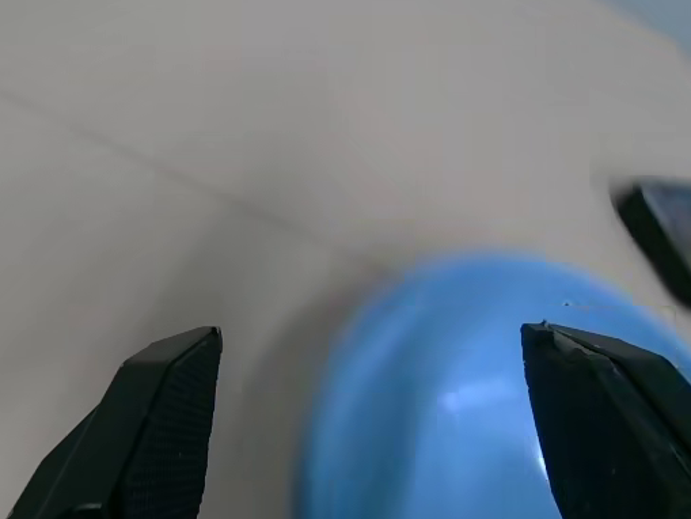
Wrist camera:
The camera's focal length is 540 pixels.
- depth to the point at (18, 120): 19.0 cm
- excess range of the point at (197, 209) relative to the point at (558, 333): 10.9 cm
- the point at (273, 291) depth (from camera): 18.9 cm
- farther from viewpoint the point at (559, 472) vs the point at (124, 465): The point at (559, 472)
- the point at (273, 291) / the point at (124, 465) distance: 13.1 cm
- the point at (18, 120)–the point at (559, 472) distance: 20.4 cm
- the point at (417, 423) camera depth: 16.1 cm
